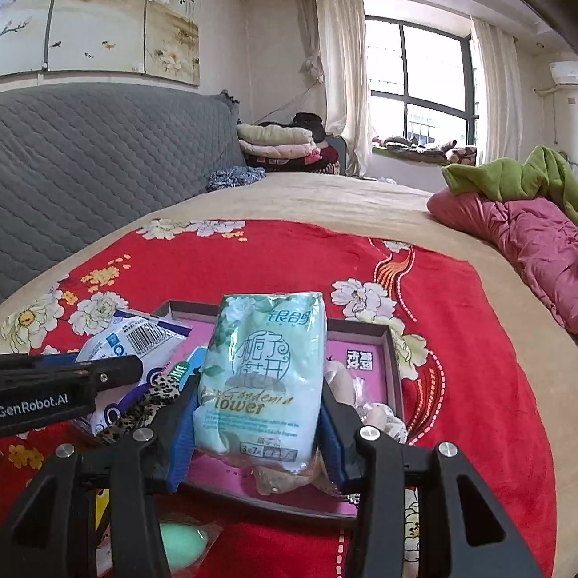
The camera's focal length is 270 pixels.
Does the tissue packet at 263,366 measure wider than 20 millimeters across?
1. No
2. Yes
2
What's the camera depth reading for the tissue packet at 263,366?
1. 226 millimeters
2. 105 millimeters
3. 49 millimeters
2
